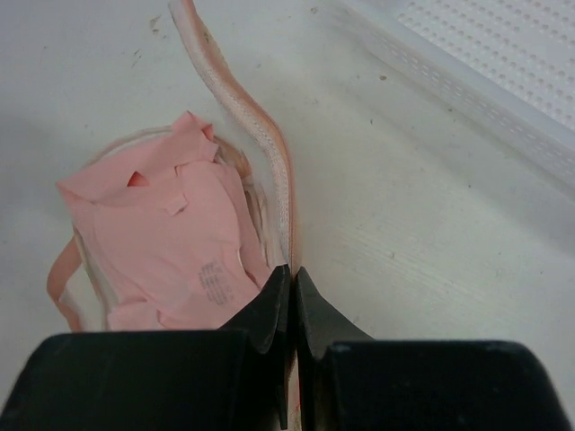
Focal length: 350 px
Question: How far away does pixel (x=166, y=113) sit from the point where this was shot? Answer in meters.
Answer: 0.375 meters.

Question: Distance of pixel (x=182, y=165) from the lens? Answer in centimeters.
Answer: 31.5 centimeters.

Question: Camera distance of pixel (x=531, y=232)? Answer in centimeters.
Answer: 30.3 centimeters.

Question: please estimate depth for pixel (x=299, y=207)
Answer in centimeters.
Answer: 33.7 centimeters.

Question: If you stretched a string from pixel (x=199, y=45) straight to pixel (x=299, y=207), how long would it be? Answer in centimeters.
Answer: 19.2 centimeters.

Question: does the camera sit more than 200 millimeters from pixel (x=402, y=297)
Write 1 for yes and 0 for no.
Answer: 1

